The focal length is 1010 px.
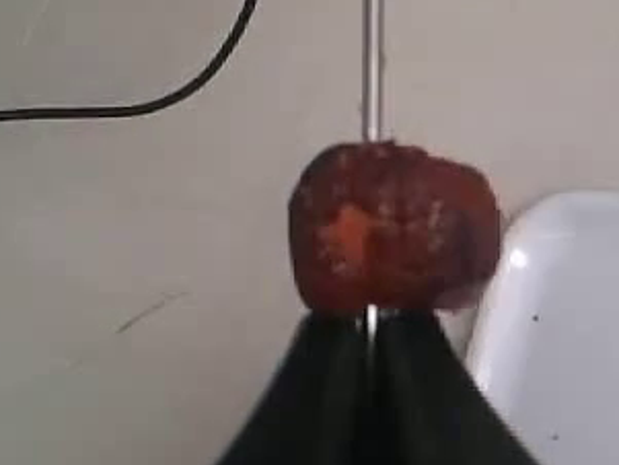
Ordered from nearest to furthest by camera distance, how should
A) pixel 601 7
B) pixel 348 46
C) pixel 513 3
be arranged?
pixel 601 7
pixel 513 3
pixel 348 46

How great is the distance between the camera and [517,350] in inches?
14.47

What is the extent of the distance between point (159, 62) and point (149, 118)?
4.6 cm

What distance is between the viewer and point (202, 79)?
61.0cm

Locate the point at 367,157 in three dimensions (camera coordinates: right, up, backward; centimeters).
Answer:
(0.6, 0.8, -10.9)

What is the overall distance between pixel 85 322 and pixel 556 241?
0.328 metres

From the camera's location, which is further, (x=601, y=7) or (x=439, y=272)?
(x=601, y=7)

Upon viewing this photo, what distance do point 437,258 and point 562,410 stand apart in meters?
0.256

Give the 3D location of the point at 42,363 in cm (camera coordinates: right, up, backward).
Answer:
(-15.8, -7.6, -62.8)

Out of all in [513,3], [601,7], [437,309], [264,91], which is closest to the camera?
[437,309]

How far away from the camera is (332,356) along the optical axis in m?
0.105

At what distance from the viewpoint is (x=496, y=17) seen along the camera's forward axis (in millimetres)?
446

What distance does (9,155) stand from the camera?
0.800 m

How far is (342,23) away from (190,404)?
8.19 inches

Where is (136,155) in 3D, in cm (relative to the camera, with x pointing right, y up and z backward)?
(-10.9, 4.9, -64.6)

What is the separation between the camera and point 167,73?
2.165 feet

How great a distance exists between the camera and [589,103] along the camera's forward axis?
1.273 feet

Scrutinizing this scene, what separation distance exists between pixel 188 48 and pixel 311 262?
1.850 feet

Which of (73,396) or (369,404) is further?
(73,396)

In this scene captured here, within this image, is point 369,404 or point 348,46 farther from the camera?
point 348,46

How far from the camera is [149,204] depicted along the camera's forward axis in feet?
1.997

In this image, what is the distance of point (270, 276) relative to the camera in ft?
1.624

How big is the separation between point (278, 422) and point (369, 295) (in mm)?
20
